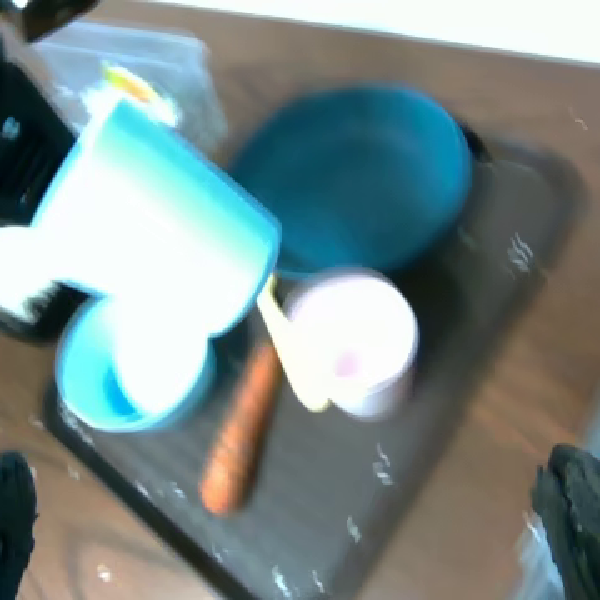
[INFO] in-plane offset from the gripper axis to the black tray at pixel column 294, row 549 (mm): 10 to the right and 222 down
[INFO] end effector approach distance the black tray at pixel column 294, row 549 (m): 0.18
